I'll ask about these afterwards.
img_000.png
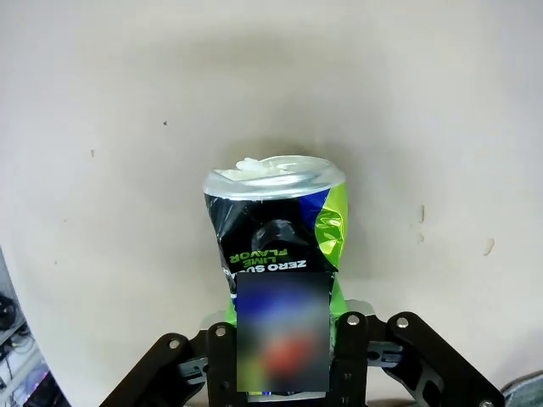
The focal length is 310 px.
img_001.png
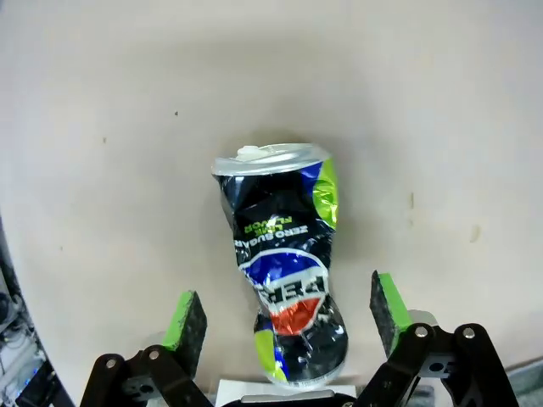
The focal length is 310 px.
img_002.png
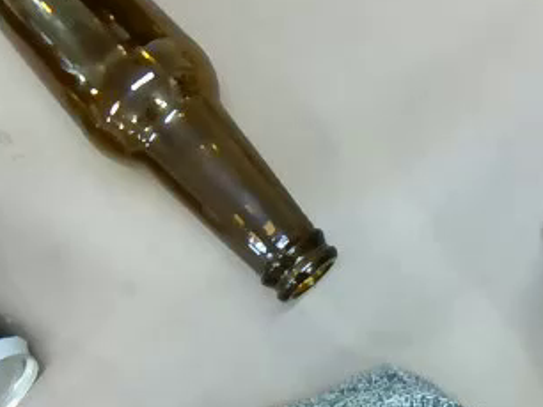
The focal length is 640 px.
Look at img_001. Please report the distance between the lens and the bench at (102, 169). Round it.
About 18 cm from the camera.
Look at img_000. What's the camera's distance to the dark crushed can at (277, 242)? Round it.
11 cm from the camera.
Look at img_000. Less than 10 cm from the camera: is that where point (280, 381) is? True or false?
True
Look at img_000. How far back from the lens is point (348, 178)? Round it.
Close to 16 cm.
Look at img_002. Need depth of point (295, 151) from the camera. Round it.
26 cm, roughly.
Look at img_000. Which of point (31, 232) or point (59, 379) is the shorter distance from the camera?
Looks like point (31, 232).
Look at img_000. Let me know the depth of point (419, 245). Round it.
Close to 17 cm.
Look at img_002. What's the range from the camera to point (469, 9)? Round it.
26 cm from the camera.
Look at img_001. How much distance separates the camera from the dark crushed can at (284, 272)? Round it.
Roughly 14 cm from the viewpoint.
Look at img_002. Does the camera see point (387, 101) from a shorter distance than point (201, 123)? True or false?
False
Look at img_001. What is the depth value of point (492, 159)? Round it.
Close to 17 cm.
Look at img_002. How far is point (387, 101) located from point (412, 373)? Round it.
It comes to 11 cm.
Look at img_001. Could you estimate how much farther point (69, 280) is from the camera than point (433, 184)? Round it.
Close to 4 cm.
